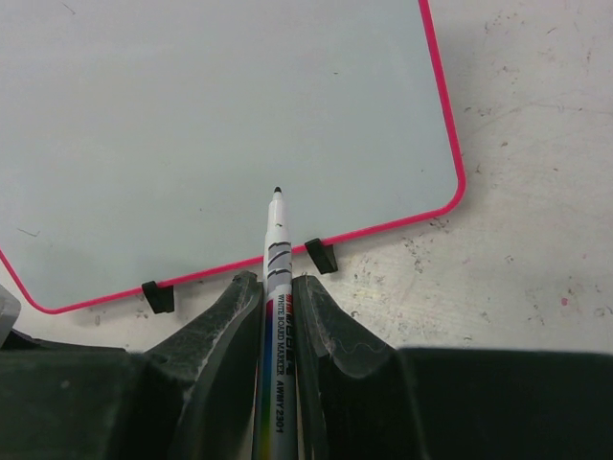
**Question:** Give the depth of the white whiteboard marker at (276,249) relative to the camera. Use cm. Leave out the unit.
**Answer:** 14.7

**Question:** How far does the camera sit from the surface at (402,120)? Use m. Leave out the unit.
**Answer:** 0.301

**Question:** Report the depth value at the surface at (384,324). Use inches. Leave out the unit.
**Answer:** 13.1

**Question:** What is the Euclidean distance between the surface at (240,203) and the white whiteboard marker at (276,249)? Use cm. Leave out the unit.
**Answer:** 19.7

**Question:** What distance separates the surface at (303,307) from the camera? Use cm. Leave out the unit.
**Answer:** 10.6

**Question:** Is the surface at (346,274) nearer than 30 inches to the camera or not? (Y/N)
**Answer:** Y

